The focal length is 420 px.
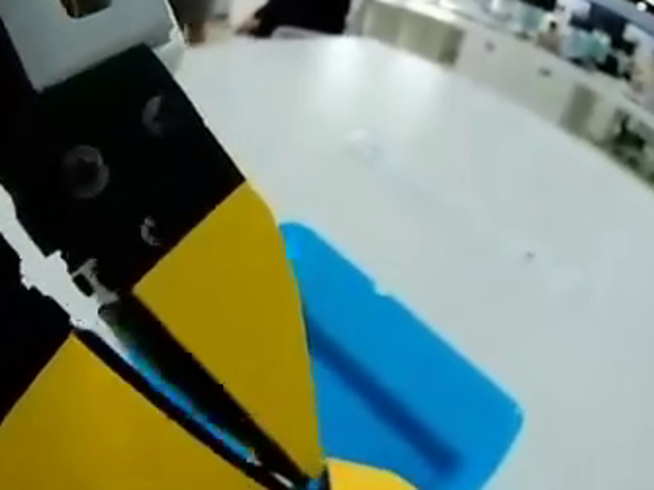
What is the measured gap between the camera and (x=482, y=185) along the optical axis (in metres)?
0.465

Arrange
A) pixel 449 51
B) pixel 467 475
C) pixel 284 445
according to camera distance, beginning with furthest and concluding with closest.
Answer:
pixel 449 51 > pixel 467 475 > pixel 284 445

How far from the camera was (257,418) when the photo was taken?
0.061 m

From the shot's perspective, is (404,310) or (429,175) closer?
(404,310)

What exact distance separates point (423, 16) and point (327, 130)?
2.911 meters

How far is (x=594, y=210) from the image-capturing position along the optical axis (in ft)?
1.649

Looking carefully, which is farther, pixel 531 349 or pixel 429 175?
pixel 429 175

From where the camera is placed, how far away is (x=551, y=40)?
12.206ft

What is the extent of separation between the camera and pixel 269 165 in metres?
0.400

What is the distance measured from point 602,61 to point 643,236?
4330 millimetres

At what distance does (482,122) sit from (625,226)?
295mm

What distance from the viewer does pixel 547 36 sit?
3741mm

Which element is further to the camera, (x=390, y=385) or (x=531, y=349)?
(x=531, y=349)

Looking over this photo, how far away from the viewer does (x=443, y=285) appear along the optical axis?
31.6 centimetres

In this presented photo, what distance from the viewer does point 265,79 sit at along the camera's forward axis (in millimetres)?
603

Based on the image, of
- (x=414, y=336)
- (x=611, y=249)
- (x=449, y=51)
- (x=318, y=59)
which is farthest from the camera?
(x=449, y=51)

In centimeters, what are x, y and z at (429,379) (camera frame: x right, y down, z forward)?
(5.5, 7.0, 20.6)

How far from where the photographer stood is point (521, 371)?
263 mm

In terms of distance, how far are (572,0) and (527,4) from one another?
2.007 feet

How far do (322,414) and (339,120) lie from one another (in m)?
0.399

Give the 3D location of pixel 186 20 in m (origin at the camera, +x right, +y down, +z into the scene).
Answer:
(-0.772, -1.295, 2.033)

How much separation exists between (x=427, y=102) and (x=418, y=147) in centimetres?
20.6

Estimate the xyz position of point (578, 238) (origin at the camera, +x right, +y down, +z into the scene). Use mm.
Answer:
(299, -10, 429)
